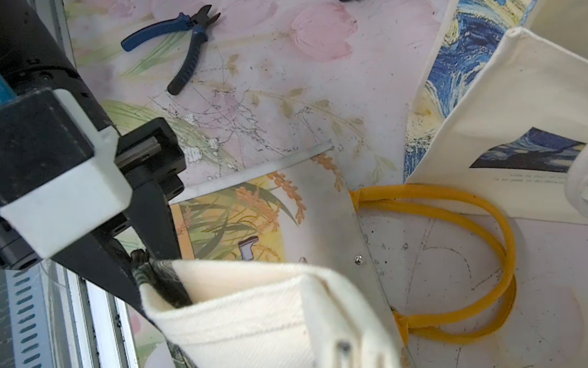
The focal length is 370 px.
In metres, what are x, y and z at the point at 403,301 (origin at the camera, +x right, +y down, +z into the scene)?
(0.133, 0.131, 0.429)

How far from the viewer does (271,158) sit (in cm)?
51.7

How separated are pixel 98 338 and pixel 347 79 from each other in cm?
44.3

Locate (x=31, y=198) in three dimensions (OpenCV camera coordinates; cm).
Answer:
(-8.4, 0.4, 13.4)

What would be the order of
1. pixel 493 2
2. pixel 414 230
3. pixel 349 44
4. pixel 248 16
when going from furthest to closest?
pixel 248 16 > pixel 349 44 > pixel 414 230 > pixel 493 2

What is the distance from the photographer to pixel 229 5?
61.1cm

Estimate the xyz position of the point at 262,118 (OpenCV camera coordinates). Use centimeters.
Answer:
(-4.1, -8.9, 53.7)

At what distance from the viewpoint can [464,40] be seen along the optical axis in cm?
33.3

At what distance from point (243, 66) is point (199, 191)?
7.48 inches

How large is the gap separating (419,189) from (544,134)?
0.612 ft

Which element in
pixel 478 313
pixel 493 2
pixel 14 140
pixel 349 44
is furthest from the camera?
pixel 349 44

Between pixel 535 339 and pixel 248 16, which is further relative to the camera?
pixel 248 16

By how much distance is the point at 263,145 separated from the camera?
52.4 cm

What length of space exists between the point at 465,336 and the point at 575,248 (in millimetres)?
179

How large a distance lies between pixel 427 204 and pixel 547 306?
179mm

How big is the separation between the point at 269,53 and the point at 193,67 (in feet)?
0.378

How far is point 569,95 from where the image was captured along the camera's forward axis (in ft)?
0.709

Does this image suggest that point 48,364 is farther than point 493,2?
Yes

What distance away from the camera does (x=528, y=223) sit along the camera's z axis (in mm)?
431

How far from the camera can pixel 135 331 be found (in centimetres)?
47.1

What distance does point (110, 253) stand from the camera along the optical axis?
0.671 ft

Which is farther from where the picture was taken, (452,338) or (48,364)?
(48,364)

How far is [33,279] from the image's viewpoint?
509 millimetres
